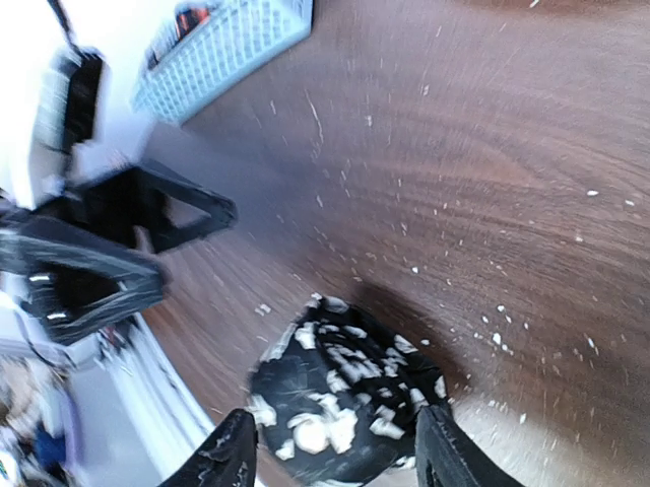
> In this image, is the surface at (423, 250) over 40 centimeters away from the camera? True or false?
false
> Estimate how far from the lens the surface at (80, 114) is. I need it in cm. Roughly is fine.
14 centimeters
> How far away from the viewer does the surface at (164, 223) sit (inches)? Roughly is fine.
8 inches
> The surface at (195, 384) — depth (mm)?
296 millimeters
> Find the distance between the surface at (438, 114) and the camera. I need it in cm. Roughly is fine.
21 centimeters
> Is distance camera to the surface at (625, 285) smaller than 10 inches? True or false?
true
